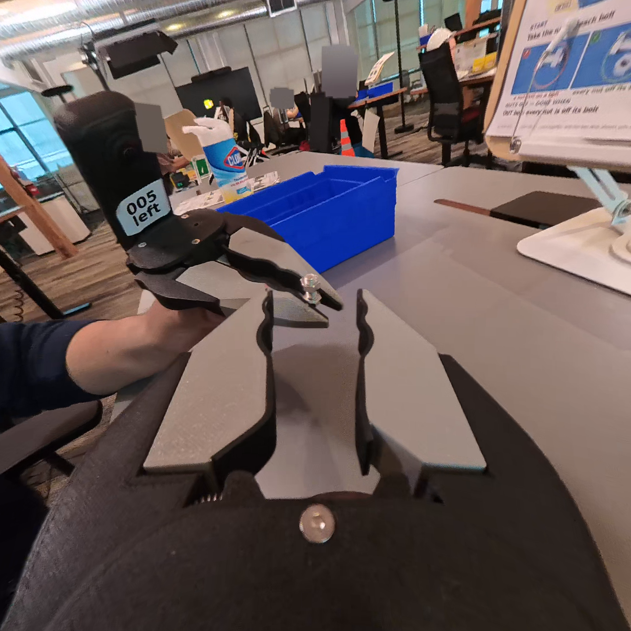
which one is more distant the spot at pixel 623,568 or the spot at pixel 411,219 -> The spot at pixel 411,219.
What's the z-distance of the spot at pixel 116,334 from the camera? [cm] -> About 31.4 centimetres.
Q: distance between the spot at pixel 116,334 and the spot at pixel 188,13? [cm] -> About 686.1 centimetres.
